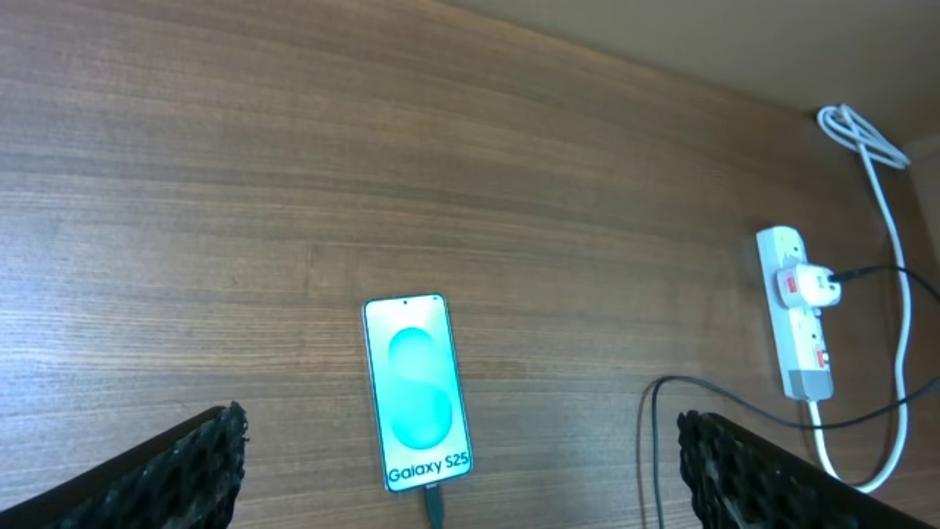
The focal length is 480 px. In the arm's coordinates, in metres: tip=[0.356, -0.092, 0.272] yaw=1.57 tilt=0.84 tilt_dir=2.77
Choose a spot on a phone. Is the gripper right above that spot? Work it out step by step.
Phone: at (426, 448)
Going straight down, the gripper lands at: (322, 423)
Offset right in the image: about 0.078 m
Offset up in the image: about -0.017 m
Image right, in the arm's axes = (cos(yaw), sin(yaw)) = (cos(1.57), sin(1.57)) = (0.001, 1.000)
Image up, in the arm's axes = (-sin(yaw), cos(yaw)) = (-1.000, 0.001)
Move = offset right * image right + offset up * image up = 0.078 * (0.001, 1.000) + (-0.017) * (-1.000, 0.001) = (0.017, 0.078) m
New position = tip + move = (0.356, -0.092) + (0.017, 0.078) = (0.373, -0.014) m
Distance to move = sqrt(0.017^2 + 0.078^2) = 0.080 m
Lined up (within 0.02 m)? 0.080 >= 0.02, so no
